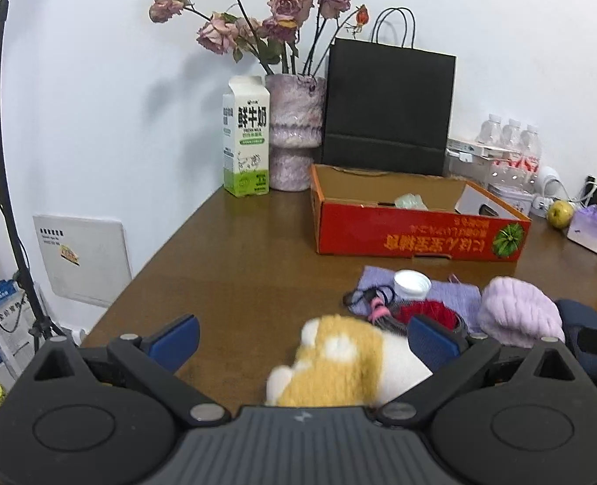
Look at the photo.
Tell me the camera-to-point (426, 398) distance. About 0.064 metres.
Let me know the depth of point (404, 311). 0.280 metres.
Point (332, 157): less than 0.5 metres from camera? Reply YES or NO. NO
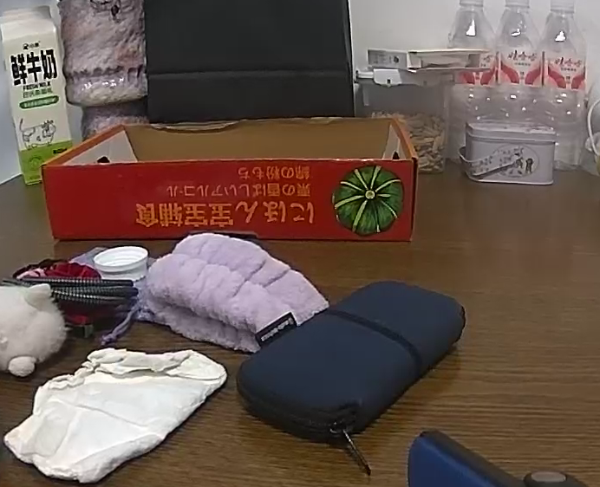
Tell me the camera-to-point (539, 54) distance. About 0.775 metres.
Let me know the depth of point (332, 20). 0.728 metres.
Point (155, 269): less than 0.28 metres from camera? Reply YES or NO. NO
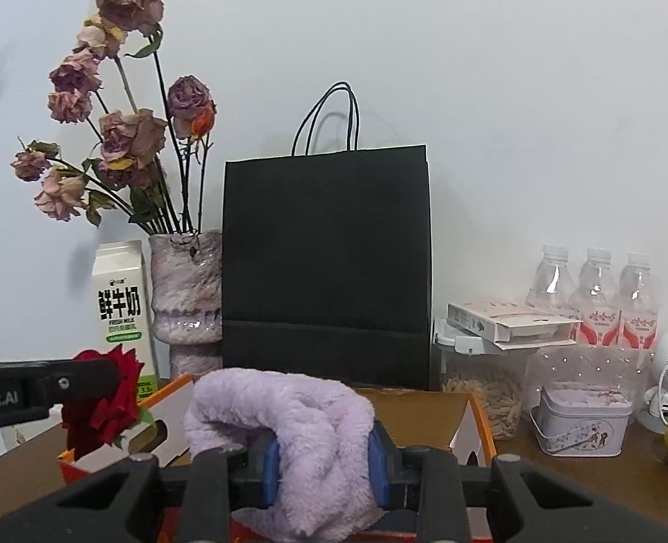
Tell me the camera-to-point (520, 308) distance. About 0.455 metres.
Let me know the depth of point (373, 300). 0.452 metres.
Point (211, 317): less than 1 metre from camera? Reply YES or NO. YES
